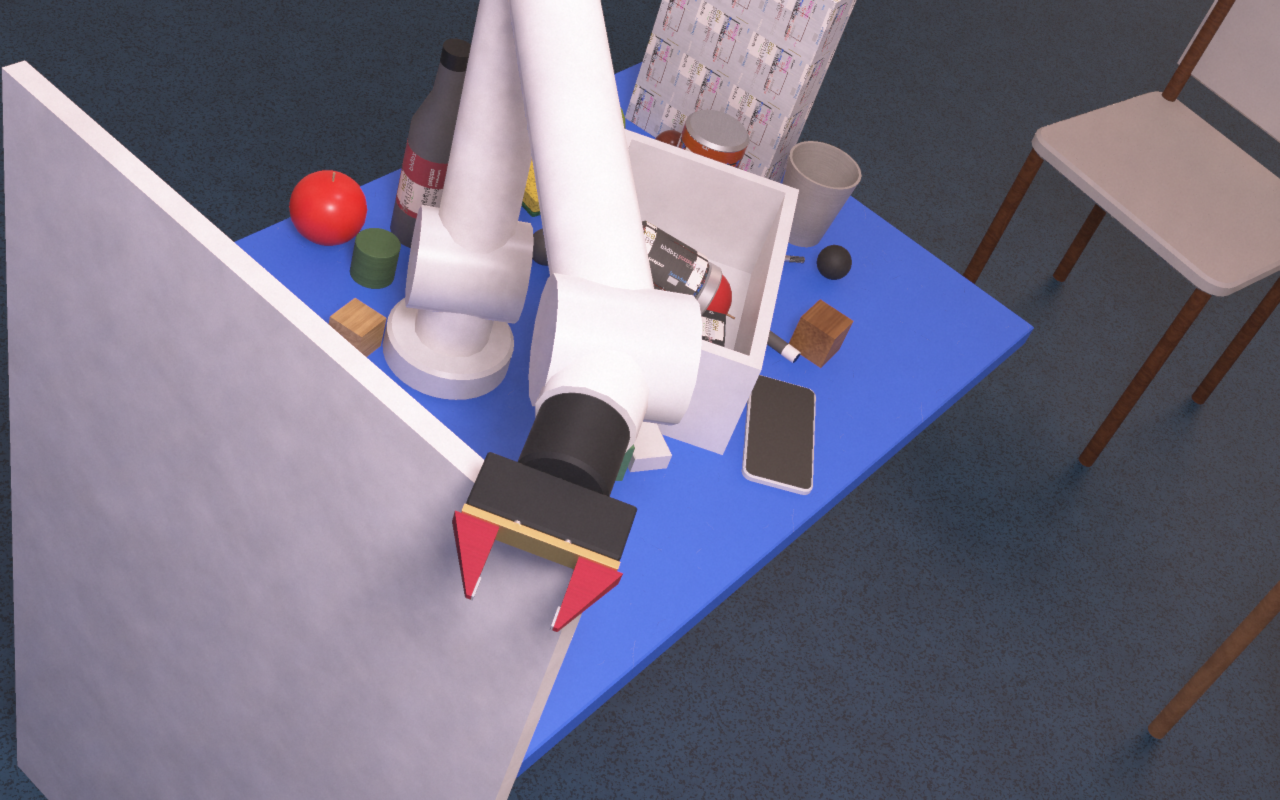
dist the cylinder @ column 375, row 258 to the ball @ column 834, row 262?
52 cm
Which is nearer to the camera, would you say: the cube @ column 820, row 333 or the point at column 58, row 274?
The point at column 58, row 274
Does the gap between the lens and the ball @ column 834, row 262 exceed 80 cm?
Yes
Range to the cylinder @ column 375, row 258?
152 cm
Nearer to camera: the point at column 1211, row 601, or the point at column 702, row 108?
The point at column 702, row 108
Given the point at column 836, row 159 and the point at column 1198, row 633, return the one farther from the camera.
The point at column 1198, row 633
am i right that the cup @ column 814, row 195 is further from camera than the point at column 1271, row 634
No
